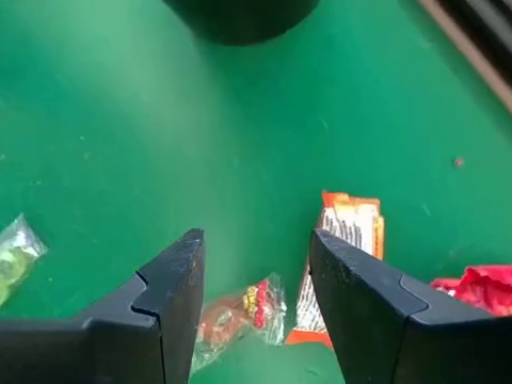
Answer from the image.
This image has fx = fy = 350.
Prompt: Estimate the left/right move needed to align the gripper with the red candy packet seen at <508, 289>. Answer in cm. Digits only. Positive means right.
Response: +11.7

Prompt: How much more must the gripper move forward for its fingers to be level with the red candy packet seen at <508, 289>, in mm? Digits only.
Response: 37

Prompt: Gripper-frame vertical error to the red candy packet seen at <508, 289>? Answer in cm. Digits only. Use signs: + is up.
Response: -4.3

